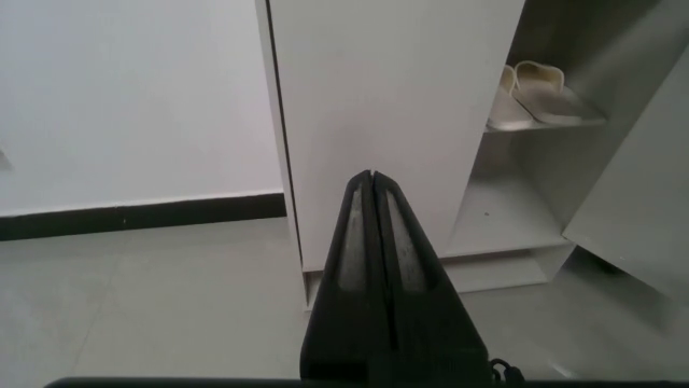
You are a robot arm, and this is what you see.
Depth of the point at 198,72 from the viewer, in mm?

About 608mm from the camera.

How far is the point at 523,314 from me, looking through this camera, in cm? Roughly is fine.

About 69cm.

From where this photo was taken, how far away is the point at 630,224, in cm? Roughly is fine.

Depth: 54cm.

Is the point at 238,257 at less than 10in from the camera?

nope

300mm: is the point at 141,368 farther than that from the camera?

yep

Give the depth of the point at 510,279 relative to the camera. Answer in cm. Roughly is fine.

About 72cm.

